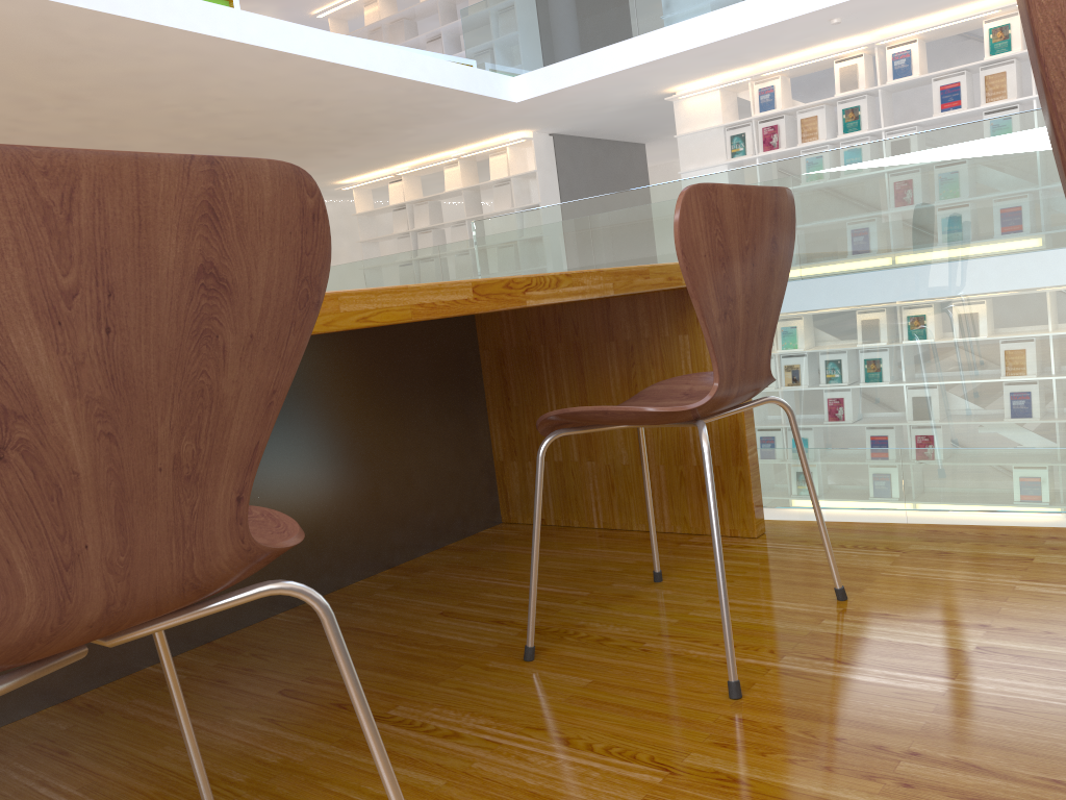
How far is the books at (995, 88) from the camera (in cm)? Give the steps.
Opposite edges: (995, 73), (995, 101)
True size ≈ 21.5 cm
Size in the image = 101 − 73 = 28 px
Focal length ≈ 920 px
Distance from the camera = focal length × true size ÷ size in the image = 920 × 21.5 ÷ 28 = 706.4 cm
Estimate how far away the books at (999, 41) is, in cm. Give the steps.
Opposite edges: (999, 25), (999, 54)
True size ≈ 21.5 cm
Size in the image = 54 − 25 = 29 px
Distance from the camera = focal length × true size ÷ size in the image = 920 × 21.5 ÷ 29 = 682.1 cm
